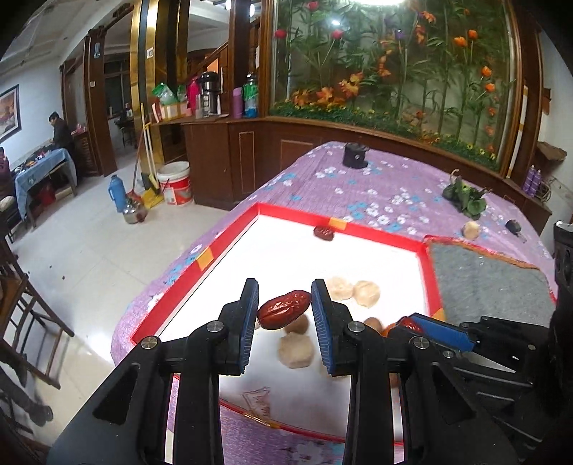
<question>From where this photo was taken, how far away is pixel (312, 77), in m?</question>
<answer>1.191 m</answer>
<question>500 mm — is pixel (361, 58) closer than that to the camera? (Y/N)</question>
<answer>N</answer>
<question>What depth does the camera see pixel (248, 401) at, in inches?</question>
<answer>4.5 in</answer>
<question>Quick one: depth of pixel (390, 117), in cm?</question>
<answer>118.2 cm</answer>
